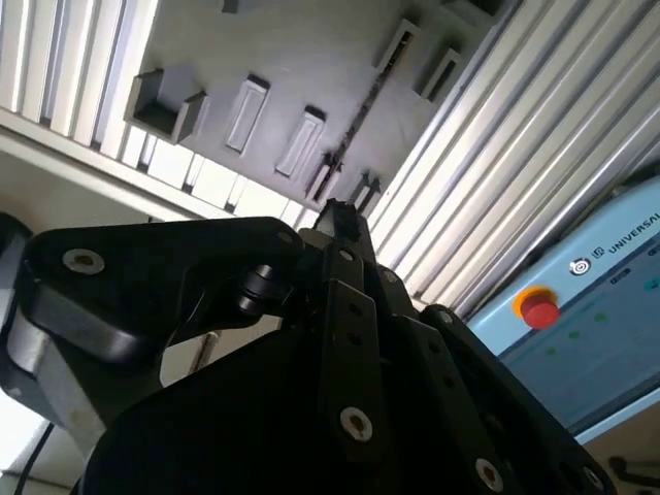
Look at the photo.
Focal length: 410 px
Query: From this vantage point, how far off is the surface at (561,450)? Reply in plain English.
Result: Around 3.2 inches.
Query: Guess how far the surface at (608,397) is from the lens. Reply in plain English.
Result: It's about 16.8 inches away.
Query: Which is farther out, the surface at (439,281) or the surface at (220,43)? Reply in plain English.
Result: The surface at (439,281) is farther.
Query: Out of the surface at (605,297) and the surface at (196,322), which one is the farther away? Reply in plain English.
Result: That would be the surface at (605,297).
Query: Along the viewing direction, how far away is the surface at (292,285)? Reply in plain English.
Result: 4.3 inches.
